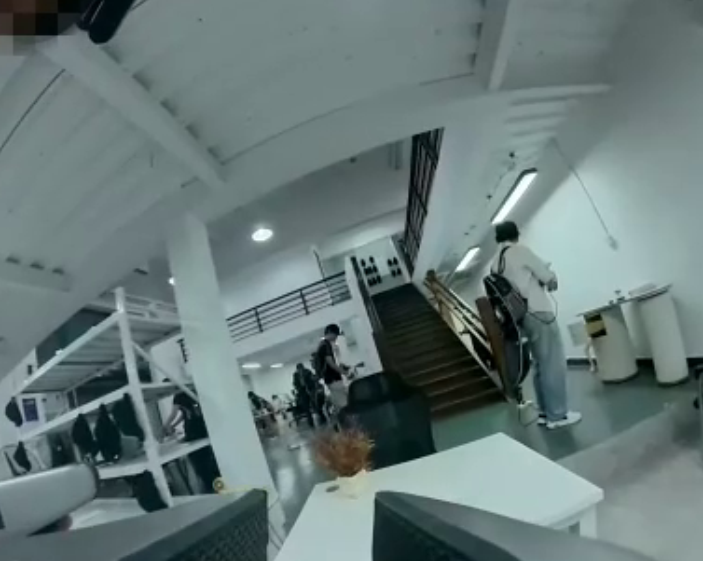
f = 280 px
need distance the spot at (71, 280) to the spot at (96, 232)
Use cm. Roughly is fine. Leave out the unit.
67
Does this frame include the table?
yes
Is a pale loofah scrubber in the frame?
no
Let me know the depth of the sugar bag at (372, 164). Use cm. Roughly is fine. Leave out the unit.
not in this picture
